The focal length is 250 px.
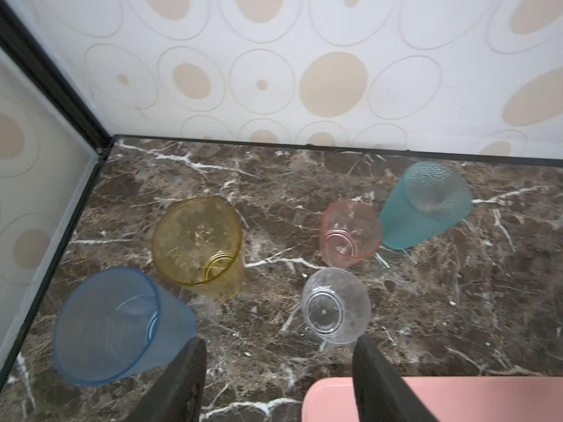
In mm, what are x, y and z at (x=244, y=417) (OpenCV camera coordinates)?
(-43, 222, 282)

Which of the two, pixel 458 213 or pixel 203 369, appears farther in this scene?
pixel 458 213

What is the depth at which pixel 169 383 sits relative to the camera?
2.77 inches

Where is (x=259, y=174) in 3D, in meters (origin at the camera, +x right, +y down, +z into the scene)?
(-0.039, -0.060, 0.430)

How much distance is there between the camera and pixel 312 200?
0.409 meters

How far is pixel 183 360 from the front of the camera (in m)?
0.079

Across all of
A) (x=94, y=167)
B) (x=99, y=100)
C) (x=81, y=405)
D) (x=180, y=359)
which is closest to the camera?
(x=180, y=359)

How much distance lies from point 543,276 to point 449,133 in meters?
0.252

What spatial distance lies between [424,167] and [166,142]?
425mm

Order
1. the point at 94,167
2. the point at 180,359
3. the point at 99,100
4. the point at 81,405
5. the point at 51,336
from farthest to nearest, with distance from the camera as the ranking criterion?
the point at 94,167 → the point at 99,100 → the point at 51,336 → the point at 81,405 → the point at 180,359

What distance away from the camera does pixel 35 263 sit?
15.11 inches

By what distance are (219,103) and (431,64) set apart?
330mm

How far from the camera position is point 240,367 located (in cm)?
30.3

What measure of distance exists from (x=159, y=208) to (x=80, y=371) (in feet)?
0.802

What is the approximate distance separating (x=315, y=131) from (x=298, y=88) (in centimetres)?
9.0

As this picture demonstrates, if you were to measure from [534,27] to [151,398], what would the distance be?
0.504 metres

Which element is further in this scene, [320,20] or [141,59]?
[141,59]

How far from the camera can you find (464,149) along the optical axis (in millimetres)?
479

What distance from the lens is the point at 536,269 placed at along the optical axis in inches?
14.45

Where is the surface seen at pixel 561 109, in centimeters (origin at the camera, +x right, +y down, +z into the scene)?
(45.6, -15.5, 40.7)

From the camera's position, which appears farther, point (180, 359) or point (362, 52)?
point (362, 52)

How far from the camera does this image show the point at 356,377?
9.1 cm

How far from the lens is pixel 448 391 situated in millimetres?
294
